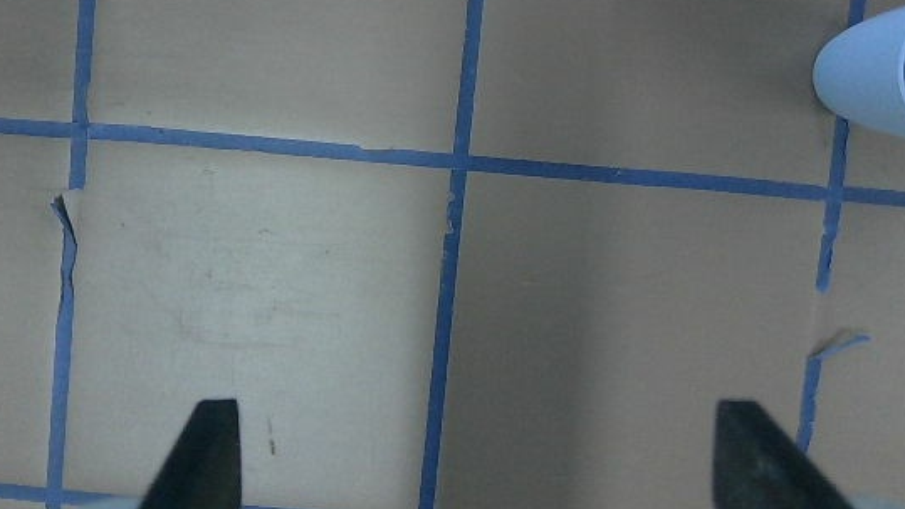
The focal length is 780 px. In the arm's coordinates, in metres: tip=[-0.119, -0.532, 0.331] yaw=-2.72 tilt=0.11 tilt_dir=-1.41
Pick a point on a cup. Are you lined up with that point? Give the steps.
Cup: pixel (878, 73)
Spot straight below the gripper: (420, 226)
Gap right in the image ≈ 0.240 m
Gap up in the image ≈ 0.085 m
Image right, in the arm's axes = (cos(yaw), sin(yaw)) = (cos(-2.72), sin(-2.72)) = (-0.912, -0.409)
Image up, in the arm's axes = (-sin(yaw), cos(yaw)) = (0.409, -0.912)
Move = gap right × image right + gap up × image up = 0.240 × (-0.912, -0.409) + 0.085 × (0.409, -0.912) = (-0.184, -0.176) m
Goal = tip + move = (-0.119, -0.532) + (-0.184, -0.176) = (-0.303, -0.708) m
Length of the move = √((-0.184)² + (-0.176)²) = 0.255 m
Lined up (within 0.02 m)? 0.255 ≥ 0.02, so no
